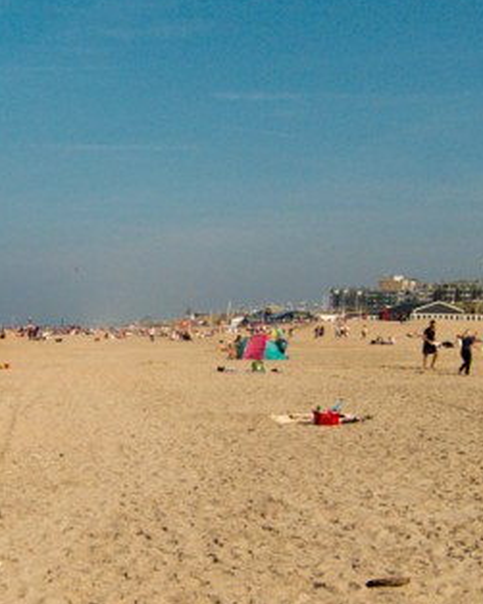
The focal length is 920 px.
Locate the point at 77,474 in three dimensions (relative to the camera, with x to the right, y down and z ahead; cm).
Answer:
(-229, 243, 1262)

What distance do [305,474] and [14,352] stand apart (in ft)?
156

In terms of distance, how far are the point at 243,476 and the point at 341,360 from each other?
28162mm

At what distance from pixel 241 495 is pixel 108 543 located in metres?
2.51

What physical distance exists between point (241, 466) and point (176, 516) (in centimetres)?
314

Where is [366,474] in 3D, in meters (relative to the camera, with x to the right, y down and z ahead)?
(1.61, 2.29, 12.26)

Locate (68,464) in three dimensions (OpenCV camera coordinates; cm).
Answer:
(-258, 244, 1344)

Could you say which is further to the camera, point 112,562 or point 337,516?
point 337,516

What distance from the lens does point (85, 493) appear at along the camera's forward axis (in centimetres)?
1128

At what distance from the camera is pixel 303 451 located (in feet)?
47.0

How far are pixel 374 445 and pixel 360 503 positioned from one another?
14.2ft

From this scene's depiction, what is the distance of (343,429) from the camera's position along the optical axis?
1673 cm

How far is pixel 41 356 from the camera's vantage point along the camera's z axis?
51.2m

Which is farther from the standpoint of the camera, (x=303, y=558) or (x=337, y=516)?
(x=337, y=516)

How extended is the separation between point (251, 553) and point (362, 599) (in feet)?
5.25

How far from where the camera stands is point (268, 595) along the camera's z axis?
23.7 feet

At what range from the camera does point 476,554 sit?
831 centimetres

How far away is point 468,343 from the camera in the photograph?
29.3 meters

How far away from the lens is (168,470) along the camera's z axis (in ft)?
42.1

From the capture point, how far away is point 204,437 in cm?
1612
